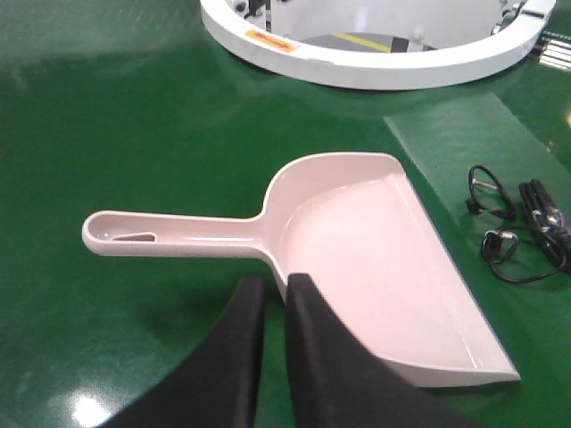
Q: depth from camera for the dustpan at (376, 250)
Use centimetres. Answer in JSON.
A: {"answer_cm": 39.3}
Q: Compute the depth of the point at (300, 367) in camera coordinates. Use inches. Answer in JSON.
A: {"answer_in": 3.3}
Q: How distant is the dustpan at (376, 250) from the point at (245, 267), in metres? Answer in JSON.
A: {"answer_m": 0.117}
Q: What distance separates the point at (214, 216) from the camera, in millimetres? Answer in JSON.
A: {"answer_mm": 428}
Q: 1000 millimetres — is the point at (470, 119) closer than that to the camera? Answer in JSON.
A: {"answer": true}
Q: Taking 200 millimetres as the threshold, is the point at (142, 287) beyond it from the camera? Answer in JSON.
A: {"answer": true}
